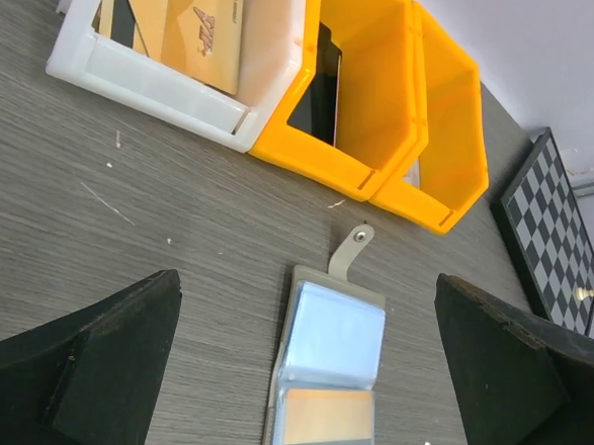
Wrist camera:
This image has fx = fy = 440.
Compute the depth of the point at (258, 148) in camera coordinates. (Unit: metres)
Approx. 0.291 metres

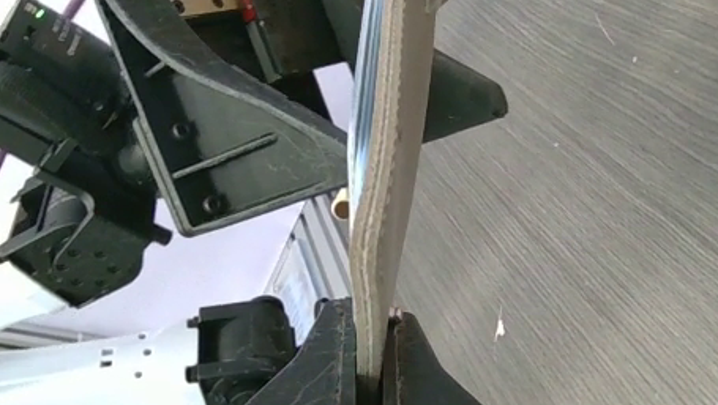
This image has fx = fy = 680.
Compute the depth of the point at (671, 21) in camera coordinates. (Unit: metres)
Approx. 0.387 metres

